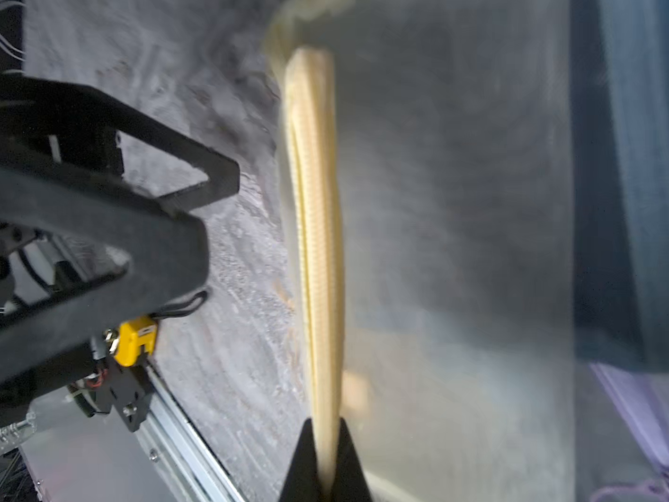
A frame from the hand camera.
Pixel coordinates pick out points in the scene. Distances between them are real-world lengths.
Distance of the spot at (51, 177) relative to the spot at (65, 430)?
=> 592 millimetres
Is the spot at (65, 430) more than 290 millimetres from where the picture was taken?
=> Yep
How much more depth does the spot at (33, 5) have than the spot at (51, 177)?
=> 260 millimetres
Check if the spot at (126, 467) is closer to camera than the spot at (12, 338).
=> Nope
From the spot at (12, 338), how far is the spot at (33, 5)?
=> 433 millimetres
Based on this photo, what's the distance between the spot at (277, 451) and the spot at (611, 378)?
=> 197 millimetres
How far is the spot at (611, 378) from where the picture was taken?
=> 117 millimetres
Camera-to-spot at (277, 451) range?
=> 221 millimetres
